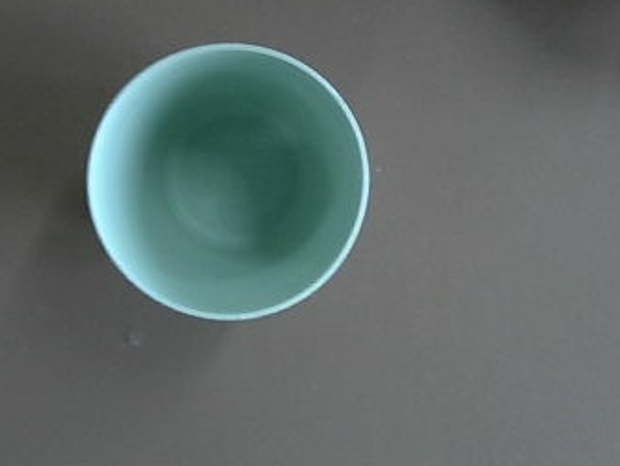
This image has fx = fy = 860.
(1) In this picture, how far from the camera is the surface at (436, 127)?
(A) 323 mm
(B) 169 mm
(C) 89 mm
Solution: A
(2) Work out how far the surface at (438, 123) is from the camera's viewpoint.
(A) 525 mm
(B) 856 mm
(C) 322 mm
Solution: C
(3) How far does the camera sit from the surface at (453, 58)?
(A) 176 mm
(B) 582 mm
(C) 321 mm
(D) 1058 mm
Solution: C
(4) Give the 3D distance separating the surface at (542, 397) and the surface at (313, 396).
(A) 127 mm
(B) 88 mm
Solution: B
(5) what is distance of the surface at (313, 396) to the camera
(A) 127 mm
(B) 204 mm
(C) 529 mm
(D) 329 mm
Solution: D
